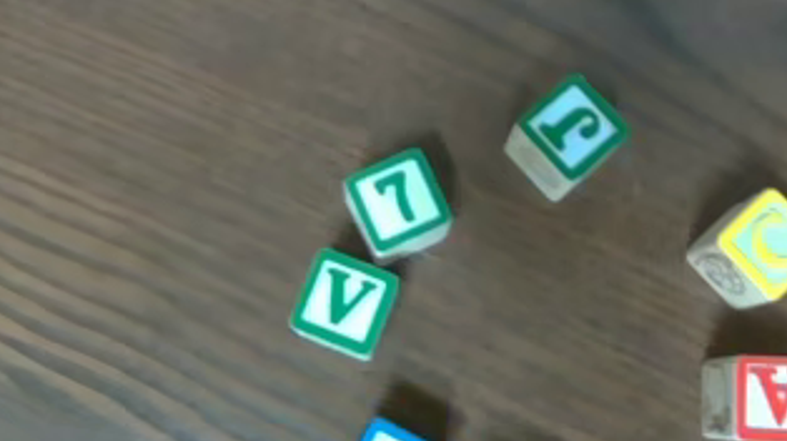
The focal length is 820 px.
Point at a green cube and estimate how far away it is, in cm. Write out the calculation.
Position in the image: (352, 289)
Opposite edges: (328, 345), (362, 261)
Apparent span = √((362 - 328)² + (345 - 261)²) = 91 px
Actual span ≈ 3.1 cm
Distance = focal length × actual span / apparent span = 820 × 3.1 / 91 = 27.9 cm
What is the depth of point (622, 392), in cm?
30.7
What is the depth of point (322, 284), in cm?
28.1
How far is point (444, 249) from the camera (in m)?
0.313
